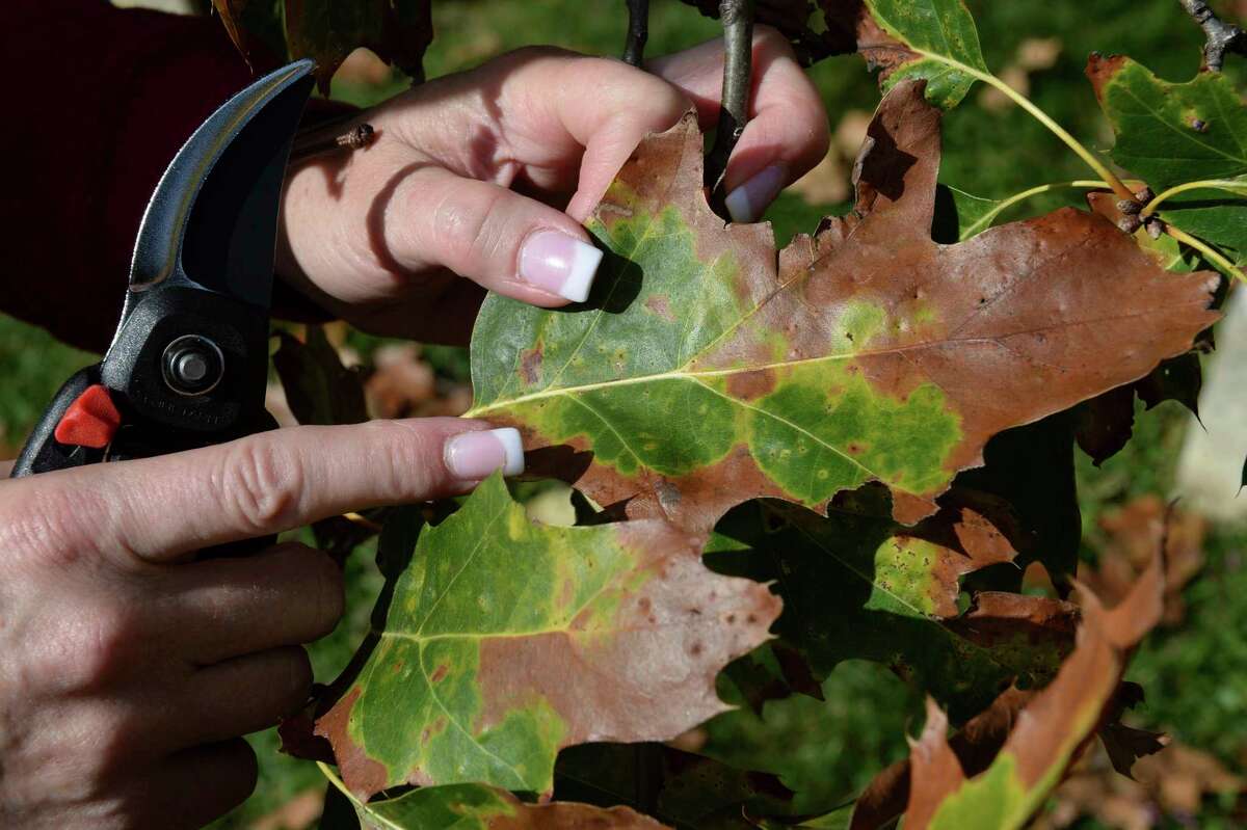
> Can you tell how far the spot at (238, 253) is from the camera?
about 14.1 inches
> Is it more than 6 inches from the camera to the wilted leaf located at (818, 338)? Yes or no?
yes
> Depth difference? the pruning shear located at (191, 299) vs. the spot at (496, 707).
about 2.1 inches
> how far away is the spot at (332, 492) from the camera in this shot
about 13.3 inches
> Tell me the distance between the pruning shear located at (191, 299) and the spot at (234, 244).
about 0.6 inches
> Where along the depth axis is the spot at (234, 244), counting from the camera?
about 14.0 inches
